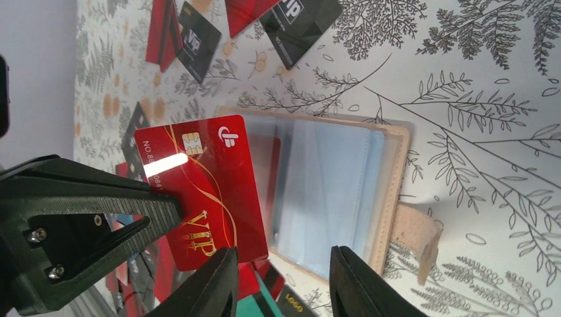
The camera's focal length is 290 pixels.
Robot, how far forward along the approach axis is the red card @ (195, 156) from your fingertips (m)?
0.056 meters
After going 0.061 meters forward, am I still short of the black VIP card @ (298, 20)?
yep
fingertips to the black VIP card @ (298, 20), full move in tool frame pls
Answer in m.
0.006 meters to the right, 0.076 meters up, 0.149 meters forward
